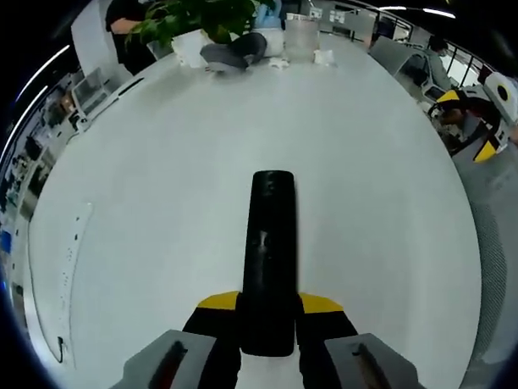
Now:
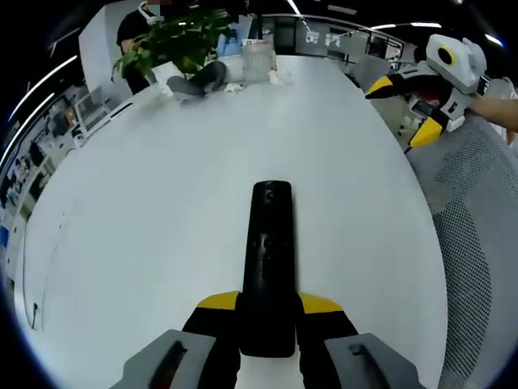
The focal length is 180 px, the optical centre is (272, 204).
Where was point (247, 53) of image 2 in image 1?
[291, 28]
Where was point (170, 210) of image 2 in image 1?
hidden
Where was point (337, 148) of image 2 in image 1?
[411, 148]
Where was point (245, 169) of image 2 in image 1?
[349, 166]
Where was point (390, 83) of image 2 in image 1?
[457, 98]
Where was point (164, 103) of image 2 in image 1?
[187, 78]
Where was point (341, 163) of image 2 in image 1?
[418, 165]
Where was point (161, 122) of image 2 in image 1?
[199, 96]
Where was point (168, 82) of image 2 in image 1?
[203, 51]
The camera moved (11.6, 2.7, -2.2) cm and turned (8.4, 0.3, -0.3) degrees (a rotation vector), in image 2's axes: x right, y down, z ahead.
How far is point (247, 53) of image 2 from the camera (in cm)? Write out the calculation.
In image 1: (291, 28)
Lens distortion: too large to triangulate
Depth by eye ≈ 36.2 cm
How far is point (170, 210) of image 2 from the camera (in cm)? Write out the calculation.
In image 1: hidden, so can't triangulate
Depth by eye ≈ 17.4 cm
